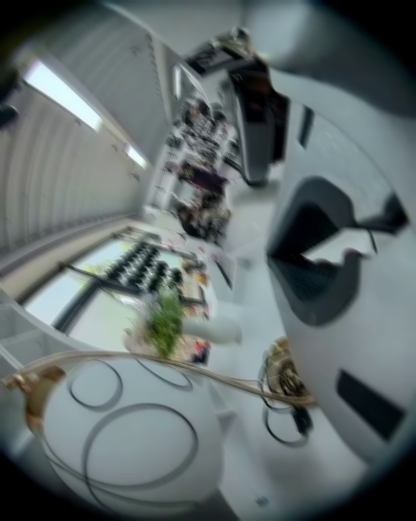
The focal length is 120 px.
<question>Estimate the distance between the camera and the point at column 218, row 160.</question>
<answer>2.1 meters</answer>
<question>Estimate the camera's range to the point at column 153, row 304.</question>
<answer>0.3 meters</answer>
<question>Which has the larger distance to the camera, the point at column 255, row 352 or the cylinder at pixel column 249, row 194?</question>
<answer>the point at column 255, row 352</answer>
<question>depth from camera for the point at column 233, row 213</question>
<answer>2.6 meters</answer>
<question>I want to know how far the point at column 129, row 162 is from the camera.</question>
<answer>2.5 meters</answer>
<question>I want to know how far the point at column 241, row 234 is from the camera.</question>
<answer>2.1 meters</answer>
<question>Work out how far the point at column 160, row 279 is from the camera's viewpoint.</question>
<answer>2.0 meters</answer>
